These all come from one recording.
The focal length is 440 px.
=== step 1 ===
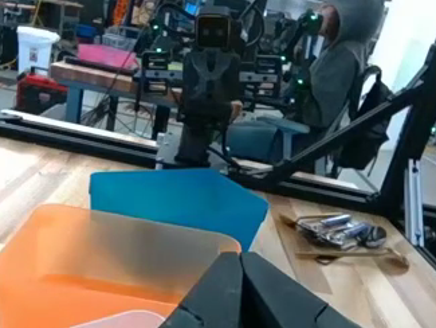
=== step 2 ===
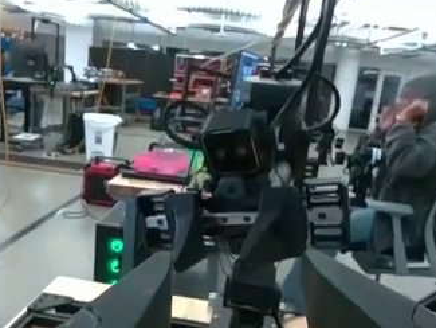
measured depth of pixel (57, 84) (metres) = 5.406
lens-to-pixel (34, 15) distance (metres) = 5.169
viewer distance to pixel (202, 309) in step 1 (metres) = 0.071
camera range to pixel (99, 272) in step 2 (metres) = 2.330
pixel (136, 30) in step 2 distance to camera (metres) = 5.319
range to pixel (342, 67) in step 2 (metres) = 5.221
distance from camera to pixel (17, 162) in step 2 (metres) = 5.170
